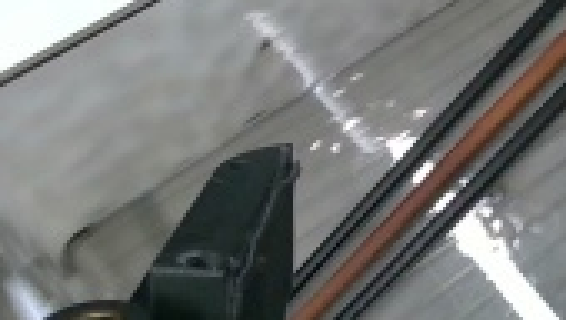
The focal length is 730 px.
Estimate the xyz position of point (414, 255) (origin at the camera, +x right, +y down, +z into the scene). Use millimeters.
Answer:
(43, 30, 229)

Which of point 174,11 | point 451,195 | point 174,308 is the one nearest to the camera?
point 174,308

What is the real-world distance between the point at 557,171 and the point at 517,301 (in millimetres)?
47

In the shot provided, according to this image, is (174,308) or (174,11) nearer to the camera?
(174,308)

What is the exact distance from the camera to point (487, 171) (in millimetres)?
237

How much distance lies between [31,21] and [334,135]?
0.471 ft

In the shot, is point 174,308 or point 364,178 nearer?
point 174,308

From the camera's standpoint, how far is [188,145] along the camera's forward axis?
256 millimetres

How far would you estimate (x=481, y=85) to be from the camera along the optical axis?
25.2cm

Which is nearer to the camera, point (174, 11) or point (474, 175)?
point (174, 11)

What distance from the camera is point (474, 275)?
222 mm

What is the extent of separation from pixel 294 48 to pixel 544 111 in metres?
0.09

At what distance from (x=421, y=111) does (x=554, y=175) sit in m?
0.05

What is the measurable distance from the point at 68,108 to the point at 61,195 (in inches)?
1.42

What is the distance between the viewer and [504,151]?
23.9cm

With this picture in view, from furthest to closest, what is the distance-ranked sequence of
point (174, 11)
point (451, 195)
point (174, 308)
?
point (451, 195) → point (174, 11) → point (174, 308)

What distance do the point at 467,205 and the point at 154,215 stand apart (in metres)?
0.11

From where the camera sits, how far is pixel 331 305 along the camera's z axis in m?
0.23

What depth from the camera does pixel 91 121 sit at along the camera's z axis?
22.6cm

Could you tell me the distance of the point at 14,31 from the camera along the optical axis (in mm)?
314

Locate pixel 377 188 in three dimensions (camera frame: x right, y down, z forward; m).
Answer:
(0.032, 0.009, 0.241)

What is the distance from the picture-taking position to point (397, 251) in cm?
23.0

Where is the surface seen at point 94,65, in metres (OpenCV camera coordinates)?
(-0.051, -0.027, 0.210)
